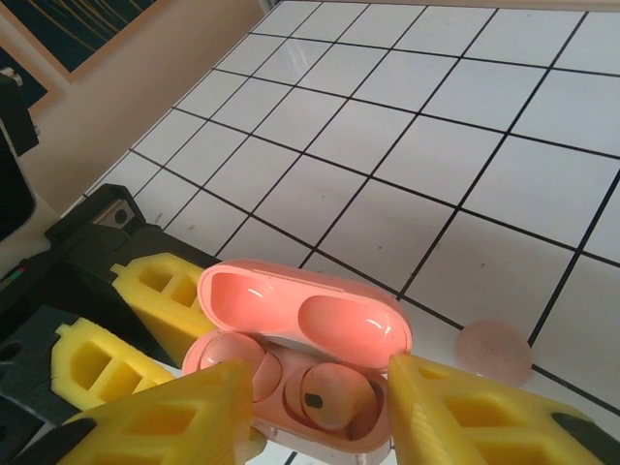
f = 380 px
Operator: Turning the photo upside down by flipping it top to bottom, on which side would the paler pink round disc appear, left or right?
Robot: Right
Operator: Hand placement for shoving the paler pink round disc toward the gripper: right or left side of it, from the camera's view?
Robot: Right
